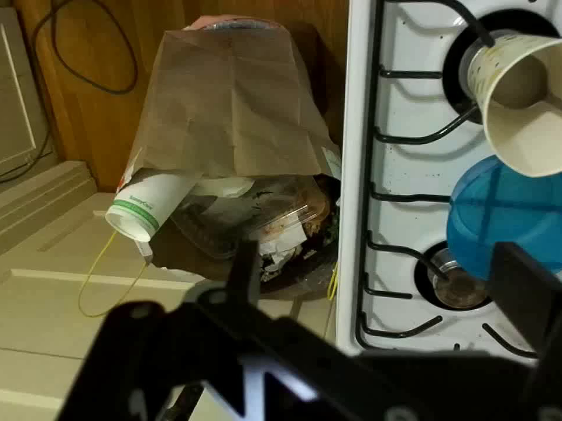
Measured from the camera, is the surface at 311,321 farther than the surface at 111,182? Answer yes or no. no
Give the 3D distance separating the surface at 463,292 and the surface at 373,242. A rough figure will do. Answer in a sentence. A straight line from the surface at 463,292 to the surface at 373,242 would be 0.1 m long.
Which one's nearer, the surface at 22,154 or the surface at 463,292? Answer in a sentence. Measured from the camera, the closer of the surface at 22,154 and the surface at 463,292 is the surface at 463,292.
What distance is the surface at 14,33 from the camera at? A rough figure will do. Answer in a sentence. From the lens, the surface at 14,33 is about 1.3 m away.
